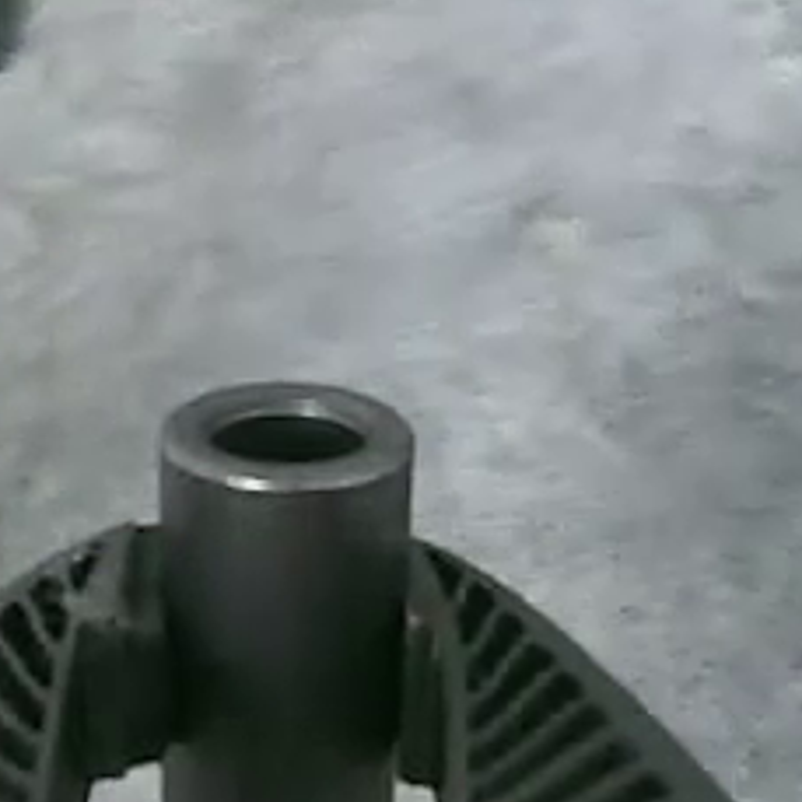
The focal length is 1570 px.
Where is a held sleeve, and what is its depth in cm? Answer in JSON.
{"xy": [281, 499], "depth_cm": 11.6}
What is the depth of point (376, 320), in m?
0.26
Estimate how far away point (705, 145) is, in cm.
26.0
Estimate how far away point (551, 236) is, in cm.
26.0
